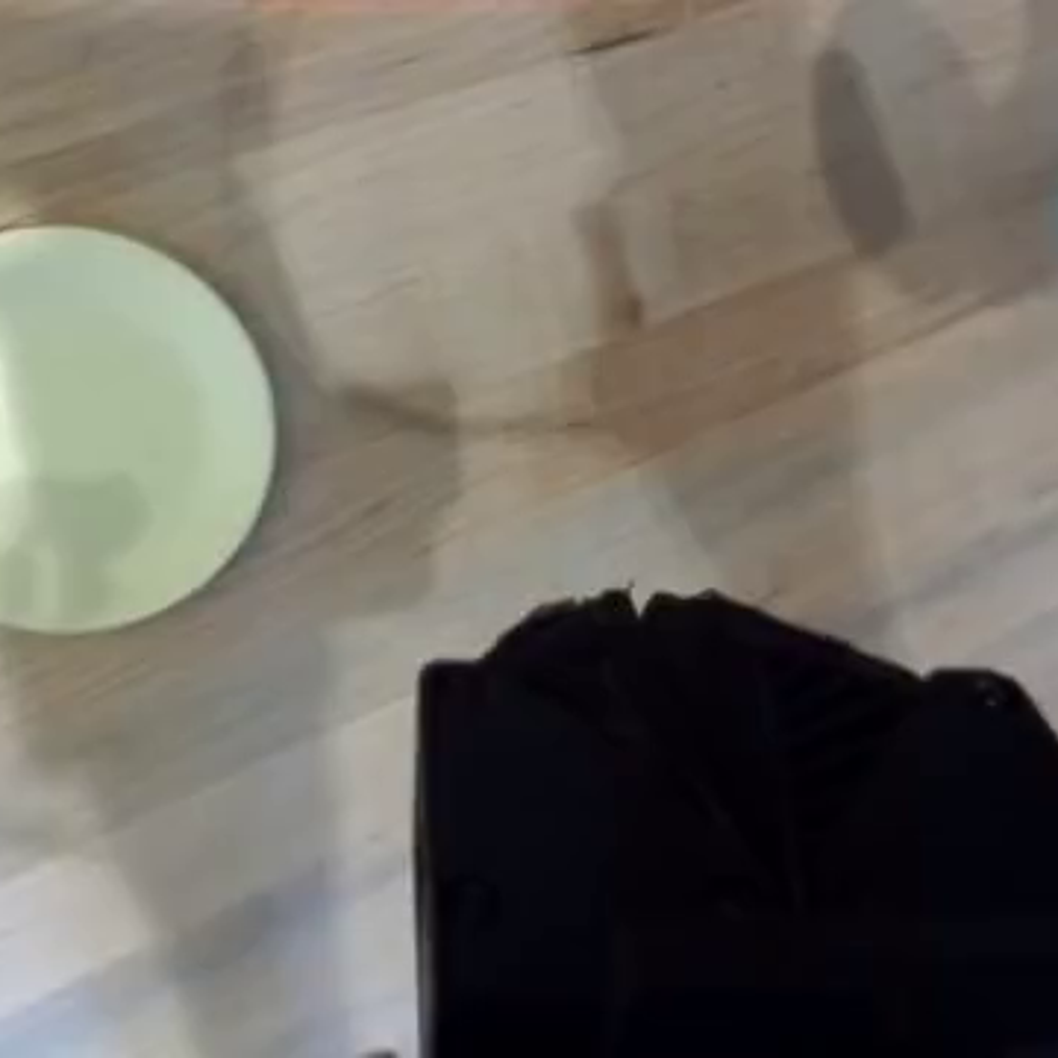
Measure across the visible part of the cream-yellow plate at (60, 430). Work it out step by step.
Real span ≈ 11.4 cm
Opposite edges: (60, 227), (60, 630)
Span in pixels = 630 - 227 = 403 px
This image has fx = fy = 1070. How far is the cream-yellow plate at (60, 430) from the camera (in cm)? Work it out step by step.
Distance = focal length · real span / span in pixels = 1070 · 11.4 / 403 = 30.3 cm
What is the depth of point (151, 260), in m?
0.296
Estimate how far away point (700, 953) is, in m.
0.106
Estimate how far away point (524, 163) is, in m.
0.338
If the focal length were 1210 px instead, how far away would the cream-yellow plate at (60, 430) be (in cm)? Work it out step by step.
Distance = focal length · real span / span in pixels = 1210 · 11.4 / 403 = 34.2 cm
